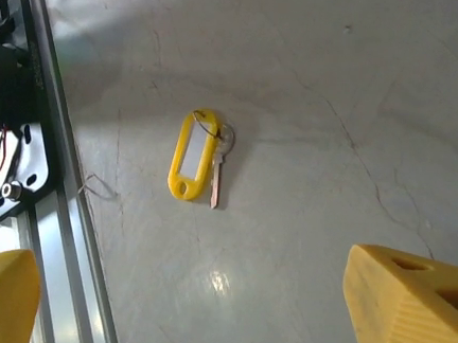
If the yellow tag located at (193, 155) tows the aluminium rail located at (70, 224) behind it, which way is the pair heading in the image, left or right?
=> Right.
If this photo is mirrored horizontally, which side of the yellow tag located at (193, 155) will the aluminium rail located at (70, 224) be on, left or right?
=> Right.
